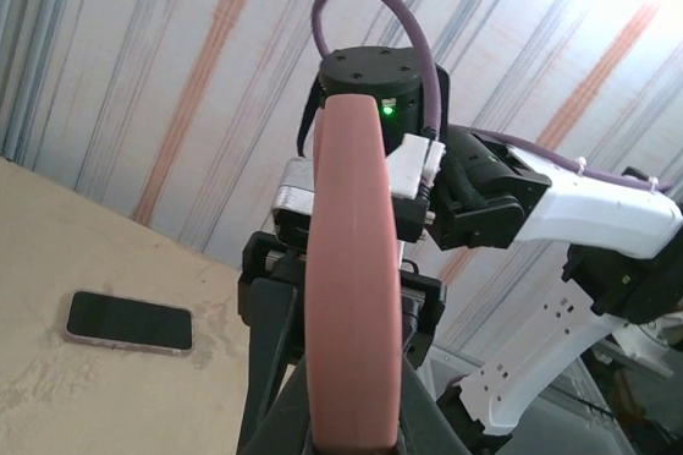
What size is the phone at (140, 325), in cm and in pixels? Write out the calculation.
Physical size: about 14.5 cm
Endpoints: (68, 315), (191, 332)
Apparent size = sqrt((191 - 68)^2 + (332 - 315)^2) = 124 px
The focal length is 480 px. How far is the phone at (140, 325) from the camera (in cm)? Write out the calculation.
Depth = focal length * physical size / apparent size = 480 * 14.5 / 124 = 56.1 cm
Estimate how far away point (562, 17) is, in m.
0.682
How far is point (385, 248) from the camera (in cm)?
6.5
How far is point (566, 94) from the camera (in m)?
0.727
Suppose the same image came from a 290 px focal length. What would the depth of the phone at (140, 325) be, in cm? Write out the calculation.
Depth = focal length * physical size / apparent size = 290 * 14.5 / 124 = 33.9 cm
